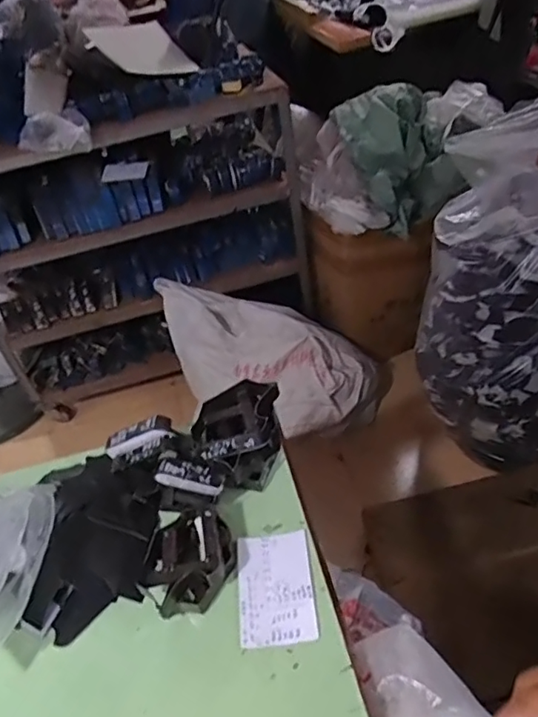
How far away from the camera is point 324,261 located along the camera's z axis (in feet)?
5.854

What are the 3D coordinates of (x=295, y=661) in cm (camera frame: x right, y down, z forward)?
(3.3, 38.1, 68.4)

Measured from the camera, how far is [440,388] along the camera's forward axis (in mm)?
1490

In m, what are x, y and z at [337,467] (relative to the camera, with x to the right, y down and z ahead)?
(0.224, 0.357, 1.781)

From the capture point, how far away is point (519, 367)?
1.347m

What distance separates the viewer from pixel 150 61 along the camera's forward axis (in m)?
1.478

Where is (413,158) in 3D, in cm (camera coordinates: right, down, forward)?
(42.6, -58.8, 160.4)

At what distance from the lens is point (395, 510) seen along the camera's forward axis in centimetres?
148.4

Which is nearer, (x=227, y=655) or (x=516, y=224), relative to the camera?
(x=227, y=655)

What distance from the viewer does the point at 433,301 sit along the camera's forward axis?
1.406 meters

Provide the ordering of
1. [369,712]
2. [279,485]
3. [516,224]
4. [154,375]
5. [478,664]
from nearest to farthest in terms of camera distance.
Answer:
[369,712] < [279,485] < [516,224] < [478,664] < [154,375]

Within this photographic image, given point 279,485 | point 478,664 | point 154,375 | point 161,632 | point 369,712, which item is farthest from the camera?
point 154,375

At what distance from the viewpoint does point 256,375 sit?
171.8cm

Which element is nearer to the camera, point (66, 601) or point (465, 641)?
point (66, 601)

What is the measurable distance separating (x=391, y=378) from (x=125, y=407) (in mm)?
997

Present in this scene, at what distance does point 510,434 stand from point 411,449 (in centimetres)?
42.6

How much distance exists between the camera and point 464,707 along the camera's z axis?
0.639m

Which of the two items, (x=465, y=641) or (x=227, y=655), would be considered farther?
(x=465, y=641)

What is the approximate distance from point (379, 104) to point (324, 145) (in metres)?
0.199

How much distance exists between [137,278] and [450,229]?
104.2 centimetres

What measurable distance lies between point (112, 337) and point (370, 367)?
94.3 centimetres

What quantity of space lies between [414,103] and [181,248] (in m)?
0.850

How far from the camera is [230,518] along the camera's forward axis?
33.43 inches
